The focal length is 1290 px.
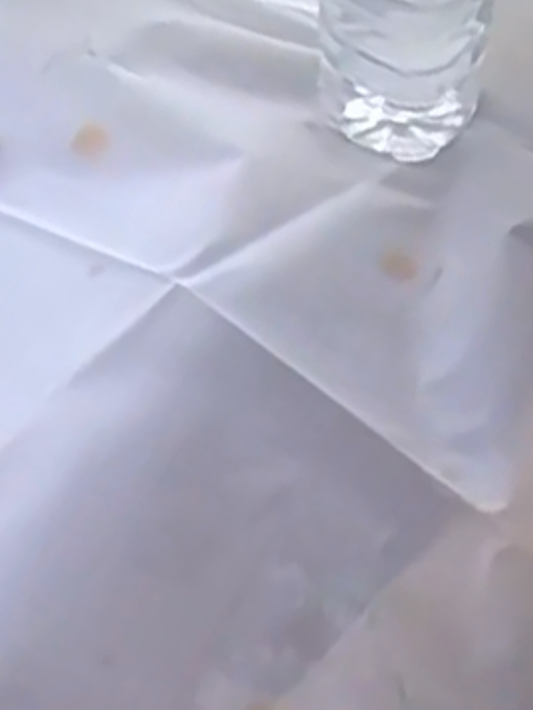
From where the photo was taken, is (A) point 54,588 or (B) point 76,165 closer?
(A) point 54,588

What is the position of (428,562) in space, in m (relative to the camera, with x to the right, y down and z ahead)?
(0.049, 0.062, 0.391)

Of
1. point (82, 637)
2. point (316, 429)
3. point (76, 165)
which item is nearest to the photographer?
point (82, 637)

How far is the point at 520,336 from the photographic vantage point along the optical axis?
0.43m

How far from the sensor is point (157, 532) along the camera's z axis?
391mm

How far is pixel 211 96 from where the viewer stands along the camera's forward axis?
51.9 cm

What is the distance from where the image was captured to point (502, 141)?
0.52m

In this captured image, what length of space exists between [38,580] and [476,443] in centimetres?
14.0

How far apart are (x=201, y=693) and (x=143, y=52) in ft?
0.91

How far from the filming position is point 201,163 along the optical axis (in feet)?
1.60

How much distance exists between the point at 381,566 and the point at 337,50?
0.699ft

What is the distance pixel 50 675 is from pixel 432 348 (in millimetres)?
167

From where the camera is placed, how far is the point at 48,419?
411 mm

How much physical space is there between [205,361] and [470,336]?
9.2 centimetres

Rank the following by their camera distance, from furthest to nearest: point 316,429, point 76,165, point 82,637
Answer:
point 76,165, point 316,429, point 82,637

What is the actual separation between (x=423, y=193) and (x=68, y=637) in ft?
0.75

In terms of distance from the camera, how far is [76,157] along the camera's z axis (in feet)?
1.65

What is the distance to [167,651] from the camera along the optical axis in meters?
0.37

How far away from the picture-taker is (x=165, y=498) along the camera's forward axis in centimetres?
39.7

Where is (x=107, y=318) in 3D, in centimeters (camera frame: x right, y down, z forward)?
(-5.2, -1.2, 43.3)

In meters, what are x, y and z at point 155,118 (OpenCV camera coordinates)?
(-0.044, -0.093, 0.506)

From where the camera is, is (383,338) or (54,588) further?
(383,338)
